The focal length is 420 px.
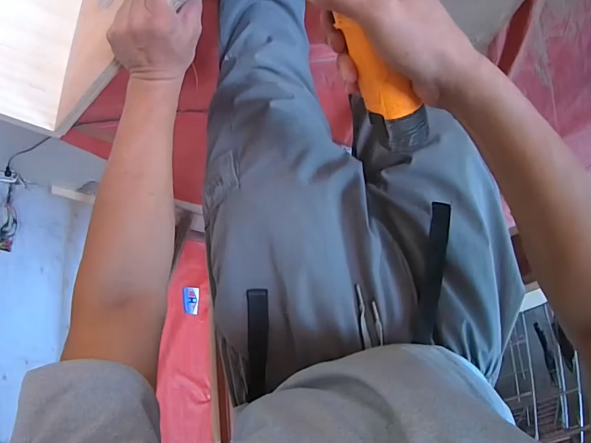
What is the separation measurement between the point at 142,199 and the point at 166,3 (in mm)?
209

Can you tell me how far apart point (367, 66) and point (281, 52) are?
1.272ft

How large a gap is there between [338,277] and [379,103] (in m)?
0.237

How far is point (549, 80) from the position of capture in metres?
1.426

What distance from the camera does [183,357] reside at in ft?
6.683

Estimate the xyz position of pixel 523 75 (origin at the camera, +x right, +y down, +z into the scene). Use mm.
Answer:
(892, -503, 1337)

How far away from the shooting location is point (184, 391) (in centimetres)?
196.1

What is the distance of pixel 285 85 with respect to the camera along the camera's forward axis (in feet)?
2.001

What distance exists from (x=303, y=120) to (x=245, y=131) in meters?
0.081

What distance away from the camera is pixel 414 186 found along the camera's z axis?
0.520 meters

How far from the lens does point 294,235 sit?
19.50 inches

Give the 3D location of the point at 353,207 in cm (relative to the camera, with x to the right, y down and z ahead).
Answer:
(7.2, -1.7, 51.4)

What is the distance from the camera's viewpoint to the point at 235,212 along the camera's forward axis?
20.75 inches

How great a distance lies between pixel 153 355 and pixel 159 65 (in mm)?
303

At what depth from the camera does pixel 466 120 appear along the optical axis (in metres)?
0.282

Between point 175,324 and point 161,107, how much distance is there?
1.805 metres

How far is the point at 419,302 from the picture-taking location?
0.479 m

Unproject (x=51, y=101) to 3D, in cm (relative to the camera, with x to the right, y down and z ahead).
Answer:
(-39.2, -19.0, 56.8)
